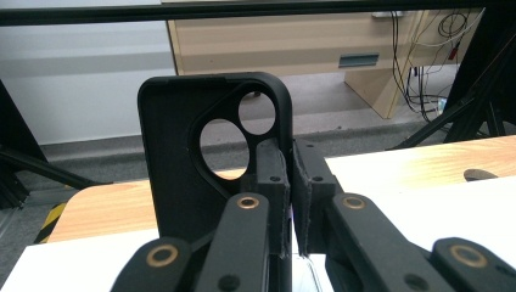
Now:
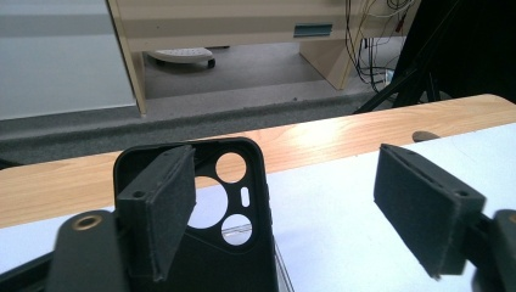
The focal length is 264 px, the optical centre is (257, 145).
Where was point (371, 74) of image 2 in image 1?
[422, 103]
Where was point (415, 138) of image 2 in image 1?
[467, 176]
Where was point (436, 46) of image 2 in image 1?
[497, 74]
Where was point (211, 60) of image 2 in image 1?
hidden
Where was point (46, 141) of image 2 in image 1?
[110, 161]
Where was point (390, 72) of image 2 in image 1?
[442, 100]
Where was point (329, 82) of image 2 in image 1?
[375, 110]
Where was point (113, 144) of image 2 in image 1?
hidden
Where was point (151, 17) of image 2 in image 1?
[206, 53]
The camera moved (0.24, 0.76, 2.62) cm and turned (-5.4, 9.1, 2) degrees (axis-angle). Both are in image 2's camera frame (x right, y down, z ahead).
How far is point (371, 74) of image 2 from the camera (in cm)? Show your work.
Same point in image 1: (422, 103)
Lens distortion: small
Without the rotation = (422, 103) rotated by (5.4, -9.1, -2) degrees = (369, 77)
Disparity in y = 77 − 74 = 3 px, too small to triangulate
Depth by eye ≈ 165.3 cm
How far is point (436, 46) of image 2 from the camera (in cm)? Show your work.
Same point in image 1: (497, 74)
Lens distortion: small
Without the rotation = (497, 74) rotated by (5.4, -9.1, -2) degrees = (432, 50)
Disparity in x = 432 − 436 = -4 px, too small to triangulate
Depth by eye ≈ 119.9 cm
